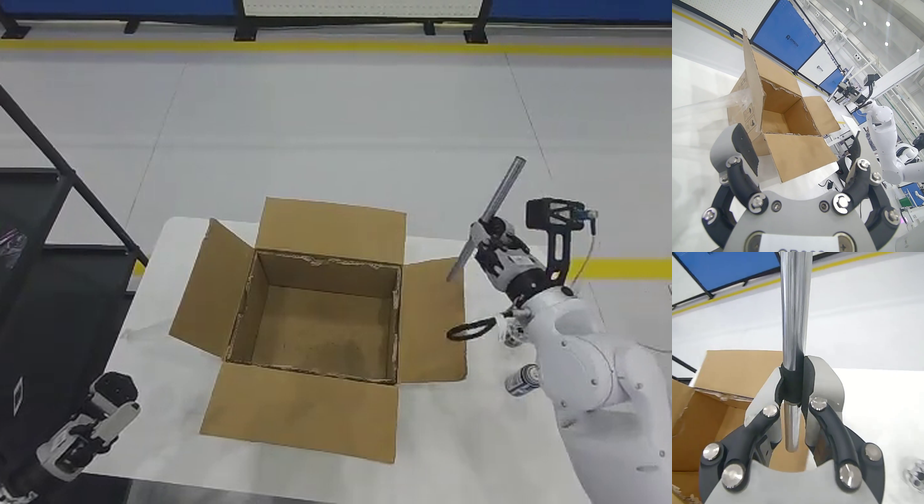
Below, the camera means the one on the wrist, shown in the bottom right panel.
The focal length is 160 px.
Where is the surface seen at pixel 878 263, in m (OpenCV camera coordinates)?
(0.870, -1.231, 1.547)

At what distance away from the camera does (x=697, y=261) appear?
6.417 ft

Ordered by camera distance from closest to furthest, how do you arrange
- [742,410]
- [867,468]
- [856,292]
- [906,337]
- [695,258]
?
1. [867,468]
2. [742,410]
3. [906,337]
4. [856,292]
5. [695,258]

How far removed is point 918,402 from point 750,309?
6.486 ft

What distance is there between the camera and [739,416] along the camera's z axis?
53.8 centimetres

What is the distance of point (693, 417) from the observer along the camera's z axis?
46.4cm

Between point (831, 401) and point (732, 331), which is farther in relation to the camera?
point (732, 331)

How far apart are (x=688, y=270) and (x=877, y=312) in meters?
2.621

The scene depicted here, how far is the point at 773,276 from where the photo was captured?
2.109m

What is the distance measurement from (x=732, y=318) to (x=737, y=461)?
217.7cm

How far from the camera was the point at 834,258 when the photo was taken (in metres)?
1.879

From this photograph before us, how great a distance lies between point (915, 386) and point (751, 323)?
5.653ft

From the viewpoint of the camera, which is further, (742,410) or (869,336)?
(869,336)

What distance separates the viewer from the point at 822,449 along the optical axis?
0.082 m

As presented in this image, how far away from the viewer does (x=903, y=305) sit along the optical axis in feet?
4.008

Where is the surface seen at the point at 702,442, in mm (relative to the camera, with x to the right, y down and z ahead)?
(-292, 200, 500)

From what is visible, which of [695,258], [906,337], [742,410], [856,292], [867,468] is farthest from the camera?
[695,258]

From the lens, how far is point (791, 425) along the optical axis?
144mm

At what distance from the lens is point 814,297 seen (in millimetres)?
1654

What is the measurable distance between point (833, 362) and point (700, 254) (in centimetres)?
228.0

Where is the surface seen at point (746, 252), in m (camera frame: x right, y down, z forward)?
(-0.667, -1.574, 1.824)

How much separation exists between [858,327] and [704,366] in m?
1.193

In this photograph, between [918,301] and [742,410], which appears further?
[918,301]
